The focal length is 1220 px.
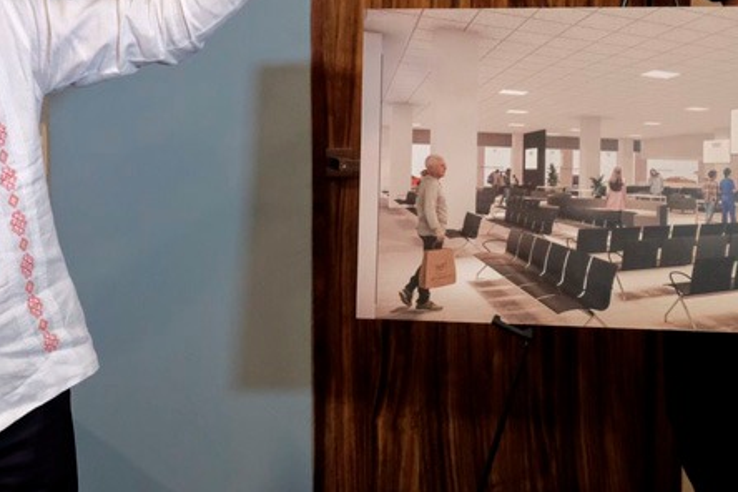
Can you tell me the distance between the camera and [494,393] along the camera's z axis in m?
2.95

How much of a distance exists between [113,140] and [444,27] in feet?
3.19

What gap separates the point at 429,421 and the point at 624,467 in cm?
50

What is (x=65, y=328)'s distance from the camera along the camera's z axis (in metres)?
1.83

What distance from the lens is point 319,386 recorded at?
2.86 metres

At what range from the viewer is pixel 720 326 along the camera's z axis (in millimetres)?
2069

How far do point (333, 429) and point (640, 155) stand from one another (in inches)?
44.6

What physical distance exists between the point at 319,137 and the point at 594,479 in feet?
3.52

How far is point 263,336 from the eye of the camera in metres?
2.78

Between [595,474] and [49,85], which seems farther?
[595,474]

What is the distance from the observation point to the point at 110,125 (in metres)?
2.74

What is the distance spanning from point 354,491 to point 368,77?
1.17 metres

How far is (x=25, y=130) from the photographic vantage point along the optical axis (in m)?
1.80

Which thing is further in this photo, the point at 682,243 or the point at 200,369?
the point at 200,369

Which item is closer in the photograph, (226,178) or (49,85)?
(49,85)

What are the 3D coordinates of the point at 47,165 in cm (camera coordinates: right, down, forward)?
(-78, -19, 292)

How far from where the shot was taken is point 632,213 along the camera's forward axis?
6.82ft

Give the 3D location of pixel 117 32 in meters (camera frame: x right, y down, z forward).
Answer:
(-0.40, -0.34, 1.89)

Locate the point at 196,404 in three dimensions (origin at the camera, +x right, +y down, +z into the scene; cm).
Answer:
(-40, 36, 282)

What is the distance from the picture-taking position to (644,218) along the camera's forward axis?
2.08m

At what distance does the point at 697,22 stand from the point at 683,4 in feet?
3.23
